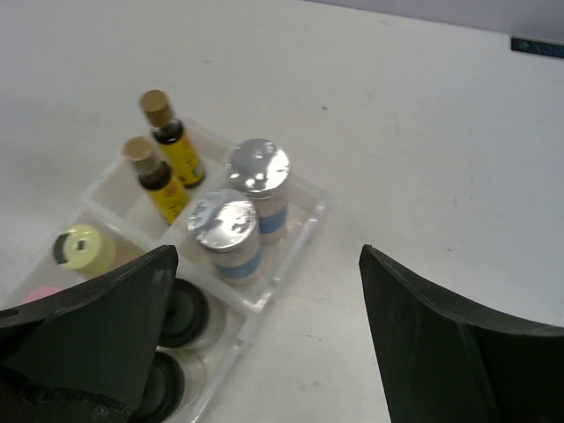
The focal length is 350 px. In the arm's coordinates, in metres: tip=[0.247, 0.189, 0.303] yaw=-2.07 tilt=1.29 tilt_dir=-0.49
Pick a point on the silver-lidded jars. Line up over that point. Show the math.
Silver-lidded jars: pixel (239, 221)
Spot straight below the gripper: (286, 324)
Offset right in the image: about -0.036 m
Offset up in the image: about 0.067 m
Image right, in the arm's axes = (cos(yaw), sin(yaw)) = (cos(-2.07), sin(-2.07)) = (-0.479, -0.878)
Image up, in the arm's axes = (-sin(yaw), cos(yaw)) = (0.878, -0.479)
Move = offset right * image right + offset up * image up = -0.036 * (-0.479, -0.878) + 0.067 * (0.878, -0.479) = (0.076, 0.000) m
Goal = tip + move = (0.247, 0.189) + (0.076, 0.000) = (0.323, 0.189) m
Length of the move = sqrt(0.076^2 + 0.000^2) = 0.076 m
Lined up already (within 0.02 m)? 0.076 >= 0.02, so no
